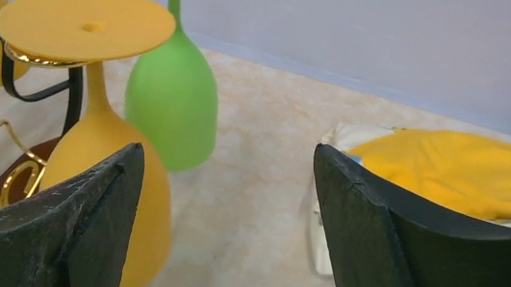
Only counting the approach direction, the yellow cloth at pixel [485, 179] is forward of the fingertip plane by 10.2 cm.
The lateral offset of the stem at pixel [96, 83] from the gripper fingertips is 6.5 cm to the left.
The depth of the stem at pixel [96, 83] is 18.2 cm.
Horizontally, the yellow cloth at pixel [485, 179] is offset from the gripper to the right.
